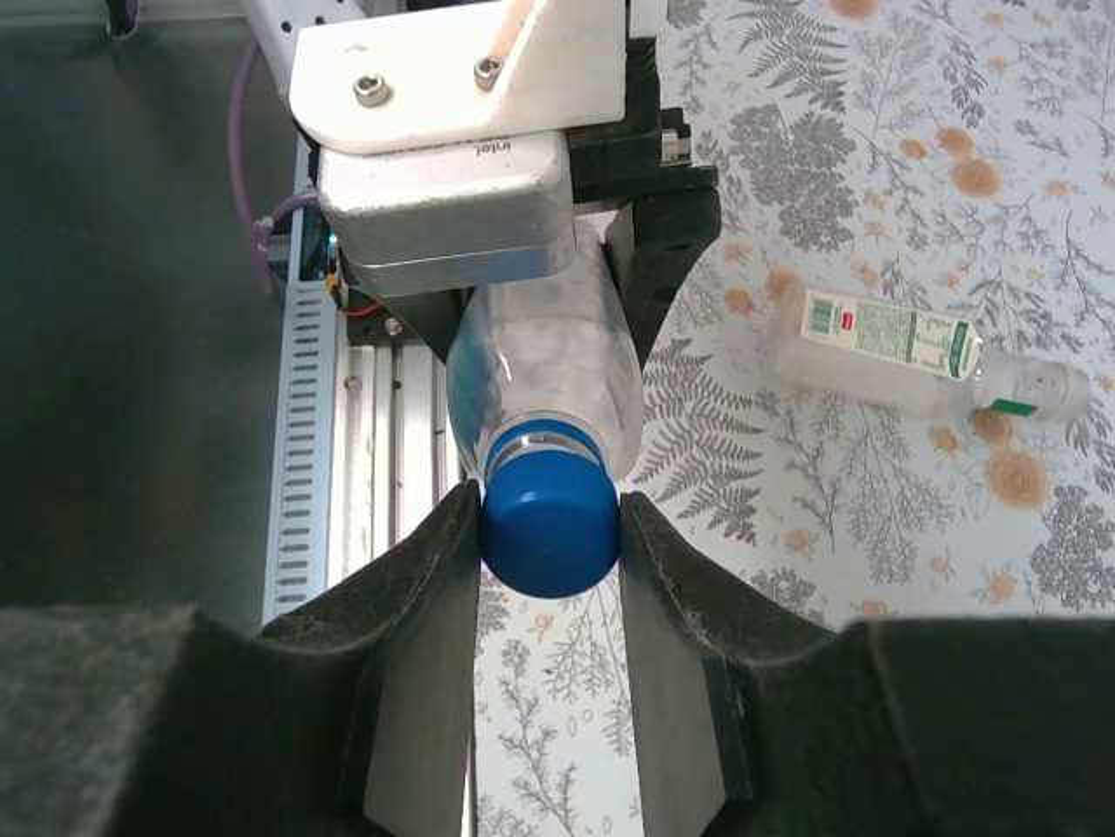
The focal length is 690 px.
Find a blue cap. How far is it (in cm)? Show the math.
Pixel: (553, 525)
Edge pixels: (549, 450), (549, 597)
Apparent span = 597 − 450 = 147 px
True span ≈ 3.0 cm
Depth = focal length × true span / apparent span = 690 × 3.0 / 147 = 14.1 cm
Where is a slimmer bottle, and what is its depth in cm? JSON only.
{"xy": [906, 349], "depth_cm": 44.1}
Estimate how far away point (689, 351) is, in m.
0.507
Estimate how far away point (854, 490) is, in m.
0.468
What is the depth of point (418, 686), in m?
0.080
